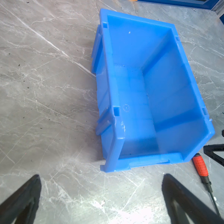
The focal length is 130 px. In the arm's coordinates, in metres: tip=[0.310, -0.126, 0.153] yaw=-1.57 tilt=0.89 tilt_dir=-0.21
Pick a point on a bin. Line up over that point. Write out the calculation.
Bin: at (126, 48)
Spot straight below the gripper: (82, 173)
Offset right in the picture ≈ 0.077 m
Offset up in the picture ≈ 0.231 m
Picture right, in the arm's axes = (cos(yaw), sin(yaw)) = (cos(-1.57), sin(-1.57)) = (0.001, -1.000)
Picture up, in the arm's axes = (-sin(yaw), cos(yaw)) = (1.000, 0.001)
Move = offset right × picture right + offset up × picture up = 0.077 × (0.001, -1.000) + 0.231 × (1.000, 0.001) = (0.231, -0.077) m
New position = tip + move = (0.310, -0.126) + (0.231, -0.077) = (0.541, -0.203) m
Distance to move = √(0.231² + (-0.077)²) = 0.243 m
Already lined up (within 0.02 m)? 0.243 ≥ 0.02, so no
